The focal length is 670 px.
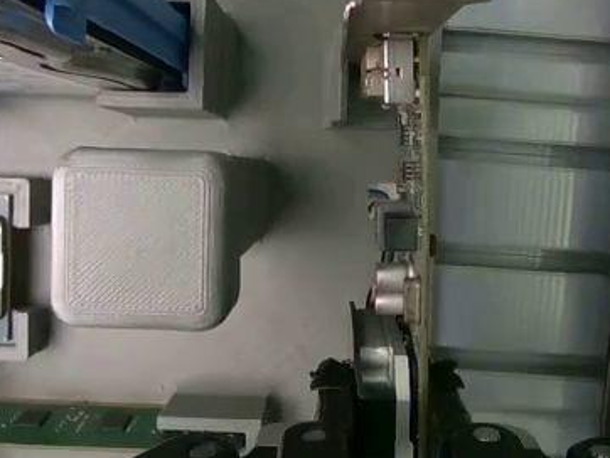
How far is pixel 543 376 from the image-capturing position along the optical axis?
248 mm

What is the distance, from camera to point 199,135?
9.51 inches

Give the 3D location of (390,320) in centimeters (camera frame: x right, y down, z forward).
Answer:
(2.0, 2.1, 15.5)

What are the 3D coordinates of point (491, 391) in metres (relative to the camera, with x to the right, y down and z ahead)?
(0.070, 0.061, 0.250)

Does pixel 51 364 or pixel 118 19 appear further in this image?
pixel 51 364

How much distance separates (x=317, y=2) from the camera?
23.4cm

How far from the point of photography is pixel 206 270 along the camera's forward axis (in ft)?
0.34

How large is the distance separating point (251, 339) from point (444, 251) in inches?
3.07

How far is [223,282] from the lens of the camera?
10.5 centimetres

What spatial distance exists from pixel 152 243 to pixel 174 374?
159mm

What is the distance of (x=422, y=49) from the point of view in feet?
0.44

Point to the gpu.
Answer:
(410, 164)

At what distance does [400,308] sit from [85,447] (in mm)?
133

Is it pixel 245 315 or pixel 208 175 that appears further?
pixel 245 315

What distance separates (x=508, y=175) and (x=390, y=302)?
11.1cm

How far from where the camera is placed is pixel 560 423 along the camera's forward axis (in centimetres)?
24.9

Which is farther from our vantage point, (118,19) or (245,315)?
(245,315)

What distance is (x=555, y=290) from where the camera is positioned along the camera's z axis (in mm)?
244
